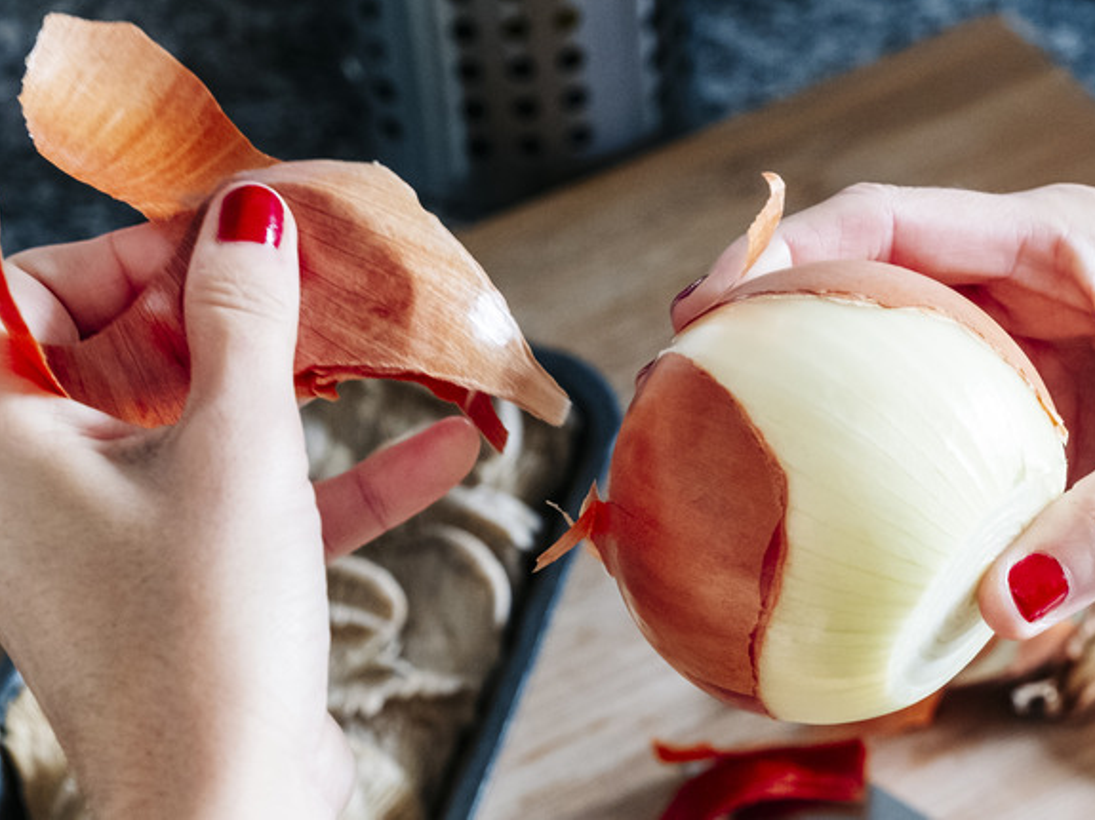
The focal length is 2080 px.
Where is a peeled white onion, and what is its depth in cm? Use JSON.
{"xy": [827, 491], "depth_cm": 38.1}
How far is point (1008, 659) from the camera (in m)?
0.532
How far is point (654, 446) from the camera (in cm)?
40.0
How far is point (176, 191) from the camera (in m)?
0.449
